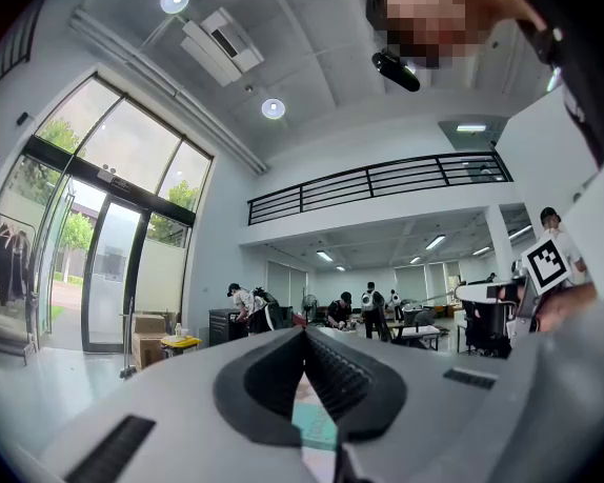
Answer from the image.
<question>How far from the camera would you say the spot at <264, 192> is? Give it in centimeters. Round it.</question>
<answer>421 cm from the camera.</answer>
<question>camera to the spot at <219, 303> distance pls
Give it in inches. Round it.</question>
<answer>The spot at <219, 303> sits about 117 in away.</answer>
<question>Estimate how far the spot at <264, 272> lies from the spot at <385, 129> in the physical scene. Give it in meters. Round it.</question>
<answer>About 4.96 m.</answer>
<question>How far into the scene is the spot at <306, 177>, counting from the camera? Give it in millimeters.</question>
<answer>I'd estimate 3728 mm.</answer>
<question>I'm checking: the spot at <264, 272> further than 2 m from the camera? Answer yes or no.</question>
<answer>yes</answer>
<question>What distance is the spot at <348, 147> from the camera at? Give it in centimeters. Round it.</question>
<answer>347 cm from the camera.</answer>
